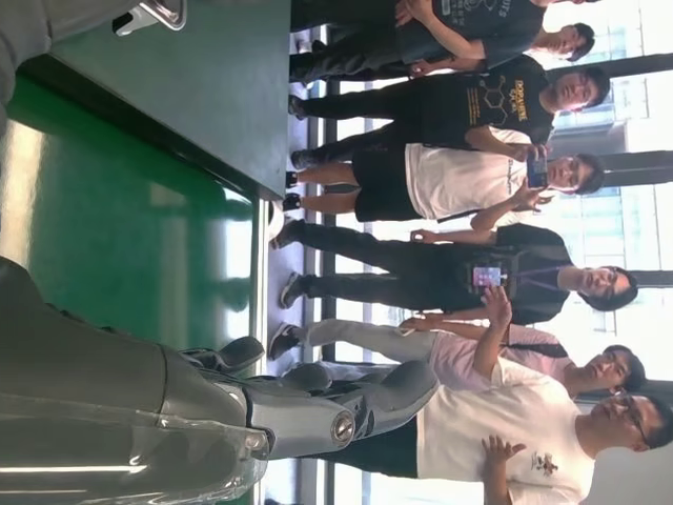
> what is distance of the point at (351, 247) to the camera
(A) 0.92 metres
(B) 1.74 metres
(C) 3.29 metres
B
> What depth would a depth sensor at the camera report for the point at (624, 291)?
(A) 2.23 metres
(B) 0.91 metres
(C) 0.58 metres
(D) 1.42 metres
D
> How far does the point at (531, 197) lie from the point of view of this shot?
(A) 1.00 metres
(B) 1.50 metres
B
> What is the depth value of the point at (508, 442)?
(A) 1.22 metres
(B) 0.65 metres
A
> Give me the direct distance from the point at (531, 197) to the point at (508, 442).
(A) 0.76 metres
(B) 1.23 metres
A
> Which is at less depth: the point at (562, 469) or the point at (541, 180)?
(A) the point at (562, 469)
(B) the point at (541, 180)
A
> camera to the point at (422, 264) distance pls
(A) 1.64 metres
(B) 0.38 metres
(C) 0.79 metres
A
